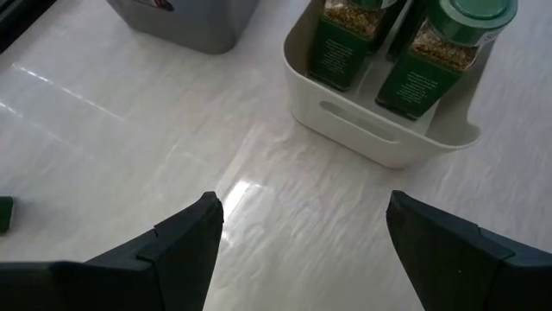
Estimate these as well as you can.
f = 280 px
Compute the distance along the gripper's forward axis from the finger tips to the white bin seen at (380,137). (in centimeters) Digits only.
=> 9.3
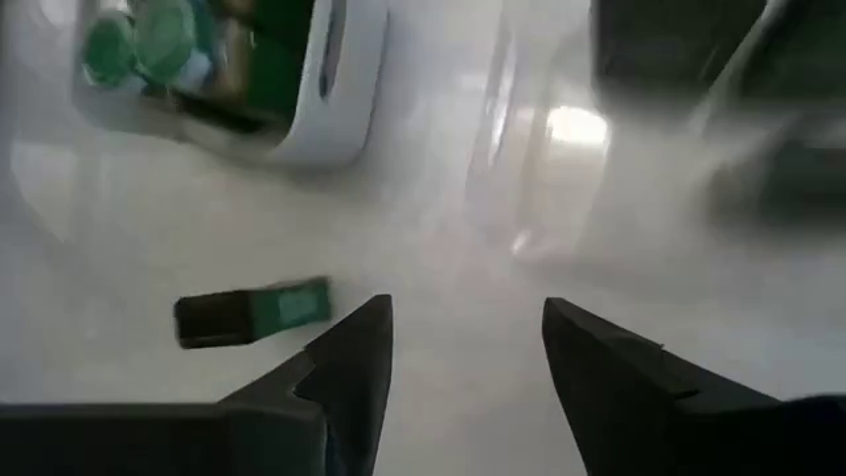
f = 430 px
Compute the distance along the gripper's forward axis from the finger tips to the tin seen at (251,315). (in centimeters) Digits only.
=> 11.6
